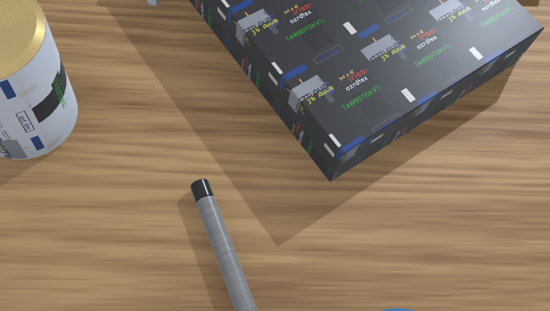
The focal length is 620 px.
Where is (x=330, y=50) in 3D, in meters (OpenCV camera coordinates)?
(0.040, -0.076, 0.450)

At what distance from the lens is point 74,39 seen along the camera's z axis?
0.490 m

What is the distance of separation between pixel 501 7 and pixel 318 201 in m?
0.209

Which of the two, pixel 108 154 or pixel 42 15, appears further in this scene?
pixel 108 154

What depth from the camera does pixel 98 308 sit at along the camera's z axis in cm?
40.5

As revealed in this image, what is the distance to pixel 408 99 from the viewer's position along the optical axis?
1.440ft

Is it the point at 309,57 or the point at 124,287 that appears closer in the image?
the point at 124,287

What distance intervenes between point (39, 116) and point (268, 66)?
158mm

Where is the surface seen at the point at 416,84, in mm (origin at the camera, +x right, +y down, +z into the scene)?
(101, -51, 445)

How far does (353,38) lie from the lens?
17.97 inches

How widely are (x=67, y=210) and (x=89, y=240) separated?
0.027 metres

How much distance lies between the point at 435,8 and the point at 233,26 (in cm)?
15.5

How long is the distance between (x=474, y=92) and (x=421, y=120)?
0.060 metres

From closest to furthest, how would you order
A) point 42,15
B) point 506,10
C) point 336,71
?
1. point 42,15
2. point 336,71
3. point 506,10

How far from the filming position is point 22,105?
38.1 cm

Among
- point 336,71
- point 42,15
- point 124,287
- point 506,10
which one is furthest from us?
point 506,10

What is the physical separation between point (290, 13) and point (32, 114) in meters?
0.194

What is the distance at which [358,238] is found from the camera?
0.443 metres

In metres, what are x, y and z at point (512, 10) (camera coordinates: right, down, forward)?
(0.184, -0.112, 0.483)

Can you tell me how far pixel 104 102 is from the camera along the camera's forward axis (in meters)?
0.469

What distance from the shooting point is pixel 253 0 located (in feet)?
1.517

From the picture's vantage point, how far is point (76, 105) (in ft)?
1.489
